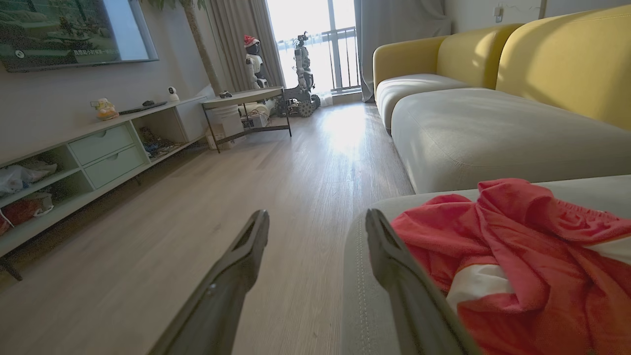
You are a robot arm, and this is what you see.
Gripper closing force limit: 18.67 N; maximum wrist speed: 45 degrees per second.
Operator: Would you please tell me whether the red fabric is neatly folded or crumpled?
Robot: The red fabric is crumpled.
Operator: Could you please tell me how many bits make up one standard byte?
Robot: Eight bits
Operator: Please estimate how far the spot at pixel (111, 67) lies from the low cabinet seen at (109, 147).
Robot: The spot at pixel (111, 67) and the low cabinet seen at (109, 147) are 0.84 m apart.
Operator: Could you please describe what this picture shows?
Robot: A gripper's two dark fingers reach into a sunlit living room with a wood-look floor, a yellow and grey sofa, a low cabinet under a television, and a bundle of red and white fabric on a grey cushioned surface.
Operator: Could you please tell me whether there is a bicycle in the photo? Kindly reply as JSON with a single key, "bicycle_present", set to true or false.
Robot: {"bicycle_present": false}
Operator: I want to know how far the low cabinet seen at (109, 147) is from the camera.
Robot: The camera depth at the low cabinet seen at (109, 147) is 1.52 m.
Operator: What is the distance between the spot at pixel (319, 75) and the spot at pixel (234, 26), measured point to point?
Robot: In the real scene, the spot at pixel (319, 75) and the spot at pixel (234, 26) are separated by 1.33 m, point to point.
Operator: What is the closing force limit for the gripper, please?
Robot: 18.67 N
